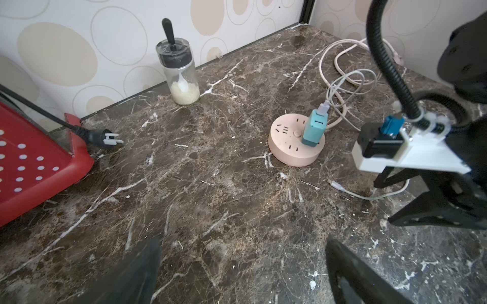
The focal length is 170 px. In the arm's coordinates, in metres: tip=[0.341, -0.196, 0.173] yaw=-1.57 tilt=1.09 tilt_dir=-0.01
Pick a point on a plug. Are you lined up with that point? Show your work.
Plug: pixel (100, 137)
Going straight down, the gripper lands at: (239, 267)
Error right in the image ≈ -0.245 m
Error up in the image ≈ 0.180 m
Image right, in the arm's axes = (cos(yaw), sin(yaw)) = (cos(-1.57), sin(-1.57)) = (0.001, -1.000)
Image up, in the arm's axes = (-sin(yaw), cos(yaw)) = (1.000, 0.001)
Move = error right · image right + error up · image up = -0.245 · (0.001, -1.000) + 0.180 · (1.000, 0.001) = (0.180, 0.245) m
Goal = tip + move = (0.341, -0.196) + (0.180, 0.245) = (0.521, 0.049) m
Length of the move = √(0.180² + 0.245²) = 0.304 m
Lined up (within 0.02 m)? 0.304 ≥ 0.02, so no
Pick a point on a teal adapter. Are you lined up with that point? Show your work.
Teal adapter: pixel (315, 127)
Going straight down, the gripper lands at: (239, 267)
Error right in the image ≈ 0.119 m
Error up in the image ≈ 0.171 m
Image right, in the arm's axes = (cos(yaw), sin(yaw)) = (cos(-1.57), sin(-1.57)) = (0.001, -1.000)
Image up, in the arm's axes = (-sin(yaw), cos(yaw)) = (1.000, 0.001)
Move = error right · image right + error up · image up = 0.119 · (0.001, -1.000) + 0.171 · (1.000, 0.001) = (0.171, -0.119) m
Goal = tip + move = (0.341, -0.196) + (0.171, -0.119) = (0.512, -0.315) m
Length of the move = √(0.171² + (-0.119)²) = 0.208 m
Lined up (within 0.02 m)? 0.208 ≥ 0.02, so no
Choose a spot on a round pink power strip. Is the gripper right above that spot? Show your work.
Round pink power strip: pixel (296, 154)
Going straight down, the gripper lands at: (239, 267)
Error right in the image ≈ 0.099 m
Error up in the image ≈ 0.152 m
Image right, in the arm's axes = (cos(yaw), sin(yaw)) = (cos(-1.57), sin(-1.57)) = (0.001, -1.000)
Image up, in the arm's axes = (-sin(yaw), cos(yaw)) = (1.000, 0.001)
Move = error right · image right + error up · image up = 0.099 · (0.001, -1.000) + 0.152 · (1.000, 0.001) = (0.152, -0.099) m
Goal = tip + move = (0.341, -0.196) + (0.152, -0.099) = (0.493, -0.295) m
Length of the move = √(0.152² + (-0.099)²) = 0.181 m
Lined up (within 0.02 m)? 0.181 ≥ 0.02, so no
